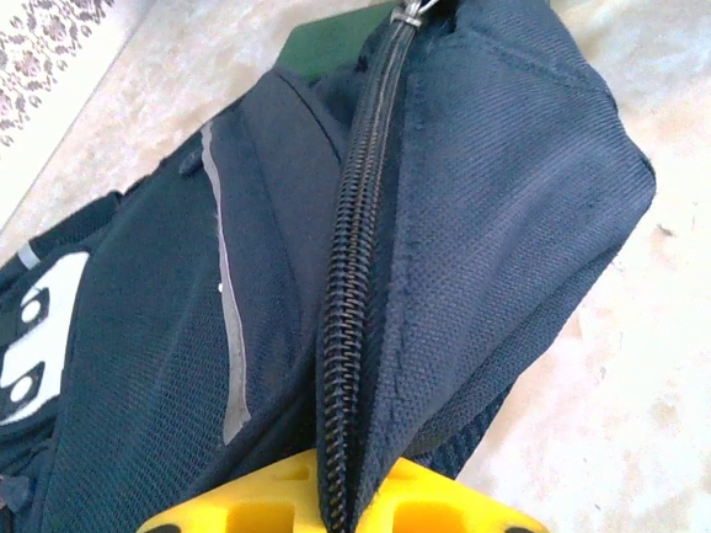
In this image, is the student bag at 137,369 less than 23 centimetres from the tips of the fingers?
Yes

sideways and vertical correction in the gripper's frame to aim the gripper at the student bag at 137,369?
7.1 centimetres to the left; 2.4 centimetres down

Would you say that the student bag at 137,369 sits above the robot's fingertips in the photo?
Yes

